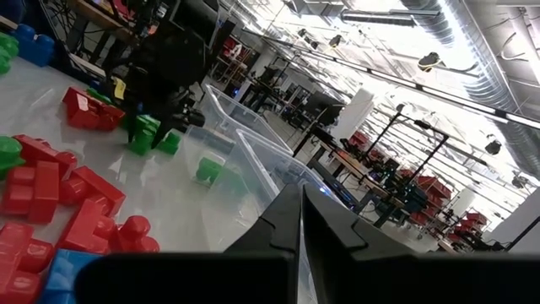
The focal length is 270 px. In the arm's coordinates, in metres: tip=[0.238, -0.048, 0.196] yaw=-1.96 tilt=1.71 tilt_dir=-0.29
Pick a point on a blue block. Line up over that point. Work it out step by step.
Blue block: at (70, 261)
Going straight down, the gripper lands: below the picture
Error right in the picture ≈ -0.086 m
Error up in the picture ≈ 0.092 m
Picture right, in the arm's axes = (cos(yaw), sin(yaw)) = (cos(-1.96), sin(-1.96)) = (-0.379, -0.925)
Picture up, in the arm's axes = (-sin(yaw), cos(yaw)) = (0.925, -0.379)
Move = error right * picture right + error up * picture up = -0.086 * (-0.379, -0.925) + 0.092 * (0.925, -0.379) = (0.118, 0.045) m
New position = tip + move = (0.238, -0.048) + (0.118, 0.045) = (0.356, -0.003) m
Distance to move = sqrt(0.118^2 + 0.045^2) = 0.126 m
Lined up before moving (within 0.02 m)? 0.126 >= 0.02, so no
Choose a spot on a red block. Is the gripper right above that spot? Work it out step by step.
Red block: at (85, 185)
Going straight down, the gripper lands: below the picture
Error right in the picture ≈ -0.145 m
Error up in the picture ≈ 0.193 m
Picture right, in the arm's axes = (cos(yaw), sin(yaw)) = (cos(-1.96), sin(-1.96)) = (-0.379, -0.925)
Picture up, in the arm's axes = (-sin(yaw), cos(yaw)) = (0.925, -0.379)
Move = error right * picture right + error up * picture up = -0.145 * (-0.379, -0.925) + 0.193 * (0.925, -0.379) = (0.233, 0.061) m
New position = tip + move = (0.238, -0.048) + (0.233, 0.061) = (0.471, 0.013) m
Distance to move = sqrt(0.233^2 + 0.061^2) = 0.241 m
Lined up (within 0.02 m)? 0.241 >= 0.02, so no
